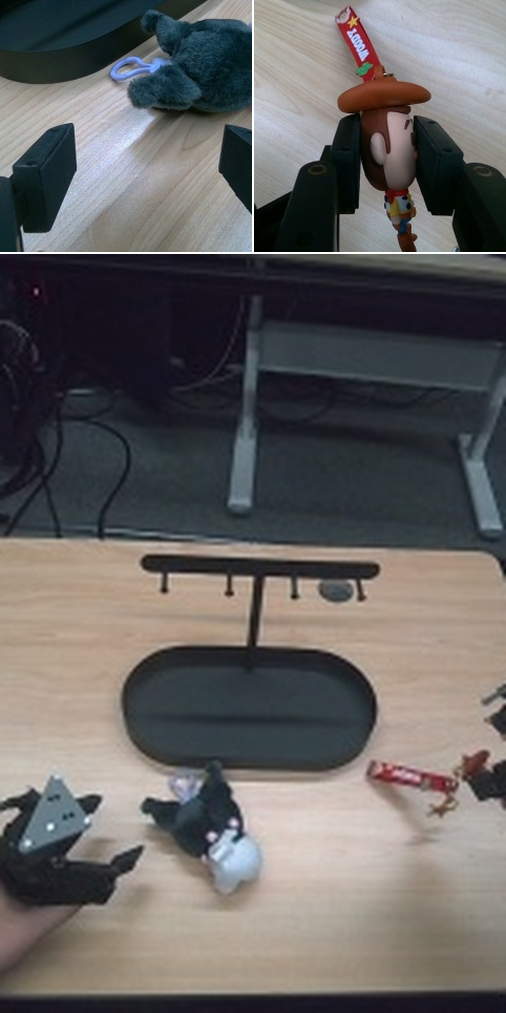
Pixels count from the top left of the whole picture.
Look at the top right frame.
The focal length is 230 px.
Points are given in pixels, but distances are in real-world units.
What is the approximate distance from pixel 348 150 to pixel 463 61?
6.96 inches

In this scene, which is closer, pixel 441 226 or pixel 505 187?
pixel 505 187

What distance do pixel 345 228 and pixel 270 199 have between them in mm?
78

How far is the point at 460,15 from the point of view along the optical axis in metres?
0.212

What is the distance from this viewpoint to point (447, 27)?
212mm

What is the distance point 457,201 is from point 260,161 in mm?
195

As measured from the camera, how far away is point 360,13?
0.209 m

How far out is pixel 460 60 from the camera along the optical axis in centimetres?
21.3

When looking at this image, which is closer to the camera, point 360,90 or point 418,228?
point 360,90

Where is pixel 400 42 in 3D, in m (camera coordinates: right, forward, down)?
(0.019, 0.211, -0.077)

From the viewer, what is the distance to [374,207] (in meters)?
0.215

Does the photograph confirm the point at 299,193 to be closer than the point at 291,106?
Yes

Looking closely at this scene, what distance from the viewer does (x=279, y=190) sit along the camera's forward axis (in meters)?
0.213

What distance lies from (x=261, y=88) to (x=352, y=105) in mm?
158

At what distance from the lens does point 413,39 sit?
0.693 ft

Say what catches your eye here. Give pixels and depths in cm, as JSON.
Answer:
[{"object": "cowboy keychain", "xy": [389, 152], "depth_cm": 8.7}, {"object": "red strap", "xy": [356, 44], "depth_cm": 19.0}]

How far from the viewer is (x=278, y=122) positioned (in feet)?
0.690

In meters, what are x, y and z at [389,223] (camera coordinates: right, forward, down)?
(0.009, 0.216, 0.092)
